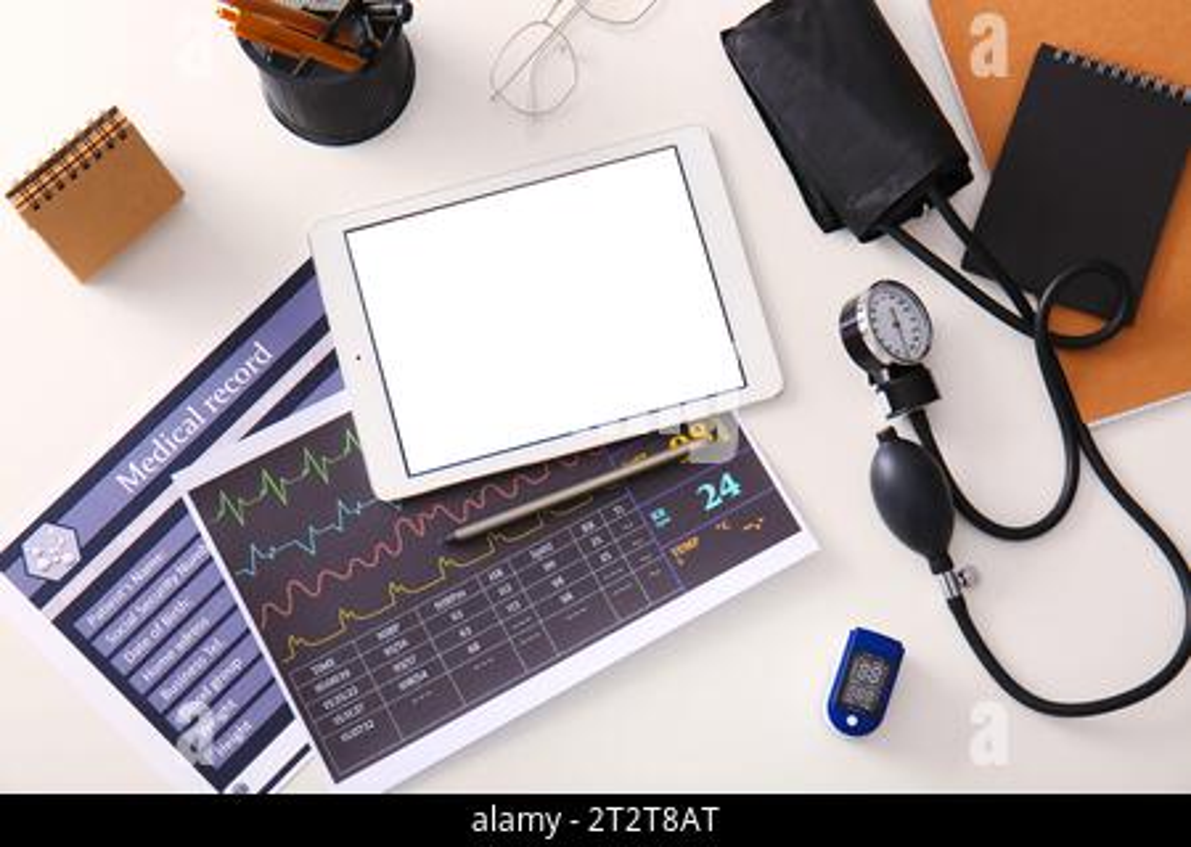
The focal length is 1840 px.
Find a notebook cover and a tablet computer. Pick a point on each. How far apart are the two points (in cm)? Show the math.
Notebook cover: at (1086, 176), depth ≈ 106.3 cm
Tablet computer: at (541, 311), depth ≈ 104.0 cm
Gap in the image plane ≈ 32.4 cm
Depth gap = 106.3 - 104.0 = 2.3 cm
Total distance = √(gap in the image plane² + depth gap²) = √(32.4² + 2.3²) = 32.5 cm
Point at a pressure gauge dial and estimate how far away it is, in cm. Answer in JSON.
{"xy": [887, 326], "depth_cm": 102.1}
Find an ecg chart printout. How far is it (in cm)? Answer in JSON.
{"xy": [477, 602], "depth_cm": 102.2}
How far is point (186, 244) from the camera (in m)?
1.044
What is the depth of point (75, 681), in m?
1.010
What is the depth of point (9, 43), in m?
1.051
